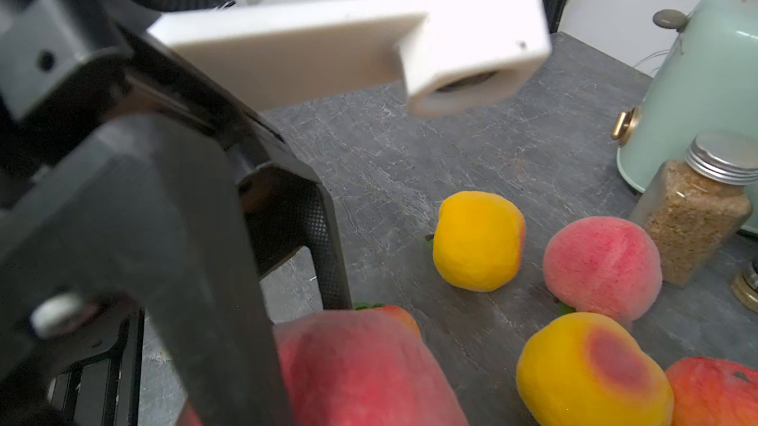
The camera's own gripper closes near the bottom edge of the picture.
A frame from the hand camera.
Q: If the gripper moves 300 millimeters in the direction it points, is it still short of the ribbed metal lid located at x=726, y=156, or not? Format: JSON
A: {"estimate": false}
Q: vertical gripper-frame offset to the ribbed metal lid located at x=726, y=156, in mm? Format: JSON Use signs: + is down.
A: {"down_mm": -5}
Q: If I wanted my jaws lined up with the ribbed metal lid located at x=726, y=156, how far would I slide sideways, in mm? Format: JSON Positive means right.
A: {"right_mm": 251}
